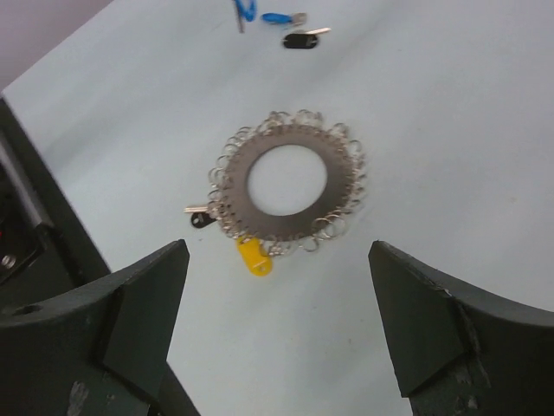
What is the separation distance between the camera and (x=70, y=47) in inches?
22.38

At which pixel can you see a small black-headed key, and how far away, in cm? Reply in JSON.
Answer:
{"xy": [201, 217], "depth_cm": 36.3}

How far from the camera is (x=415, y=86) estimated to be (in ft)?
1.193

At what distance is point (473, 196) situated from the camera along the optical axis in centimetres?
30.1

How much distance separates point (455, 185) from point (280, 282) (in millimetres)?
184

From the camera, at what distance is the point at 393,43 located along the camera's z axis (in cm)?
39.6

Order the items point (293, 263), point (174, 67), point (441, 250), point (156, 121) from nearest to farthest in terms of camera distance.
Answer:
point (441, 250) < point (293, 263) < point (156, 121) < point (174, 67)

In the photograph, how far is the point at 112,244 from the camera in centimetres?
38.2

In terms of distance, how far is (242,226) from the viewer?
0.342 meters

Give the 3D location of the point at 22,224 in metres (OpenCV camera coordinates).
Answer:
(-0.324, 0.019, 0.418)

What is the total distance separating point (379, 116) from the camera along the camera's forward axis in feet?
1.181

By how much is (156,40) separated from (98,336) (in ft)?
1.784

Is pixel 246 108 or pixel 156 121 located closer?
pixel 246 108

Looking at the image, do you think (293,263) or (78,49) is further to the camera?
(78,49)

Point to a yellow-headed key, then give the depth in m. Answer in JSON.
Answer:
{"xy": [253, 257], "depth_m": 0.327}

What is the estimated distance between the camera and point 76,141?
467 millimetres

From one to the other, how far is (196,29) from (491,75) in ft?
1.306

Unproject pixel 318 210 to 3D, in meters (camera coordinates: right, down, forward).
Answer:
(0.036, 0.000, 0.330)

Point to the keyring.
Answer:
(344,186)

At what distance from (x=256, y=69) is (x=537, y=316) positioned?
0.428 m
